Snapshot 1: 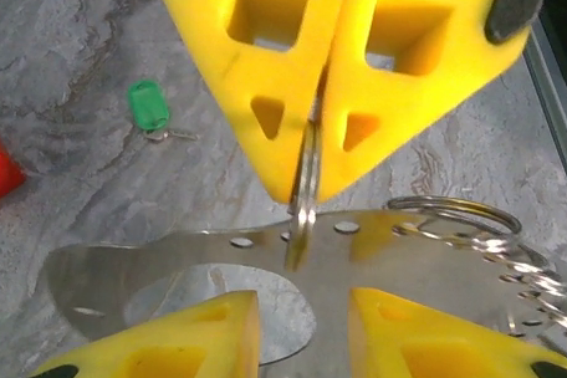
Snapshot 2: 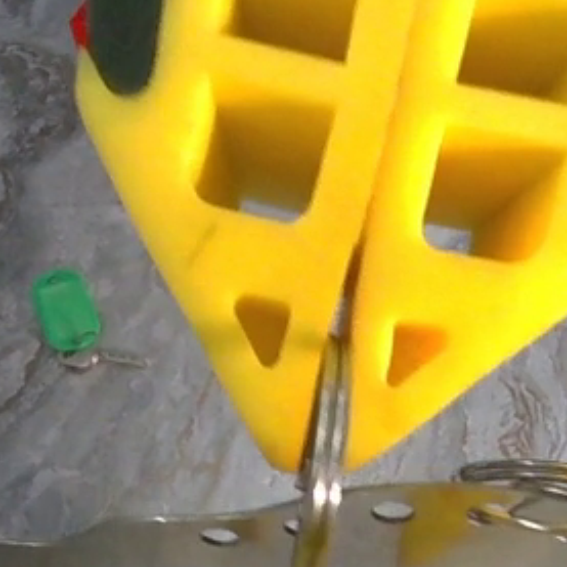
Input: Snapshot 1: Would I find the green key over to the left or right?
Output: Left.
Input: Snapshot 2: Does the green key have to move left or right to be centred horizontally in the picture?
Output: Right.
